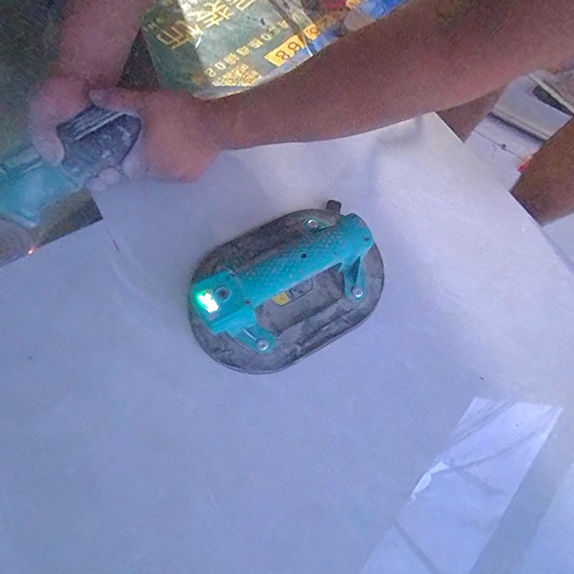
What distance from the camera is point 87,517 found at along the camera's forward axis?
318 mm

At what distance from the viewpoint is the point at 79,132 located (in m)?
0.345

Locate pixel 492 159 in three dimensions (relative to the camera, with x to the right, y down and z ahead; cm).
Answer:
(51.5, -31.9, 80.4)

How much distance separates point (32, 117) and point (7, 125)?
1.19 inches

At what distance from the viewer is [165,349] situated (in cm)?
41.1

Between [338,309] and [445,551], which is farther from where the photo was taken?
[445,551]

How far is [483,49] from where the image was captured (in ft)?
0.687

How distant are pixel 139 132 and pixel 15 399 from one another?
317mm

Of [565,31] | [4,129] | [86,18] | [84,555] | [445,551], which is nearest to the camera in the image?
[565,31]

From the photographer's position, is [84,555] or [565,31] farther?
[84,555]

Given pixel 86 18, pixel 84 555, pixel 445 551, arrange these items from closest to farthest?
pixel 84 555, pixel 86 18, pixel 445 551

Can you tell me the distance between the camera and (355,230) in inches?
13.03

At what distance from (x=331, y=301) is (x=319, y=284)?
2.5 cm

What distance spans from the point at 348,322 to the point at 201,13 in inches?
41.75

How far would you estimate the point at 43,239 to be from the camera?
1.277 ft

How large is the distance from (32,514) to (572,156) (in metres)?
0.731

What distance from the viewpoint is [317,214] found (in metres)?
0.407

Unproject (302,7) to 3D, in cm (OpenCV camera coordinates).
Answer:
(4.5, -81.4, 93.7)

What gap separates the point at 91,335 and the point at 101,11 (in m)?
0.353

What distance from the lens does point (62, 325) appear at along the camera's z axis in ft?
1.237

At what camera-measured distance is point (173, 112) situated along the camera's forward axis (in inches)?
13.43

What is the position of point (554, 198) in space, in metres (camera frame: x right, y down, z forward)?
(0.364, -0.121, 0.438)
